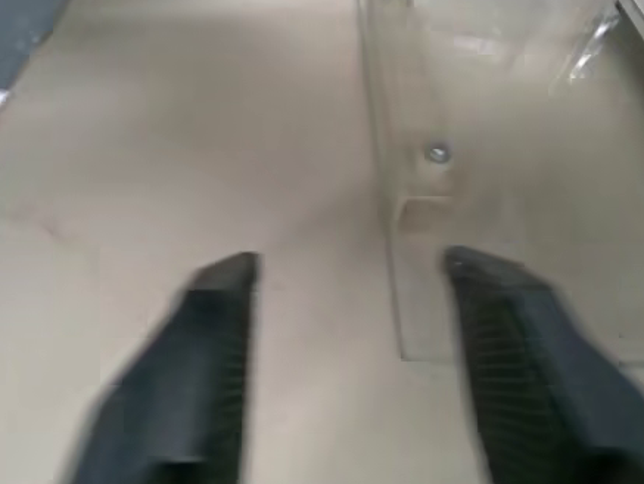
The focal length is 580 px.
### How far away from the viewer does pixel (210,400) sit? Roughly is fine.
0.06 meters.

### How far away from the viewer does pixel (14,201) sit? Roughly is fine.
0.19 meters.

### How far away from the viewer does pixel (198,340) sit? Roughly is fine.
0.07 meters.

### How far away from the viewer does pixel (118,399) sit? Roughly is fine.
0.07 meters.

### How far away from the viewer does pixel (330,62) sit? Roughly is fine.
0.25 meters.

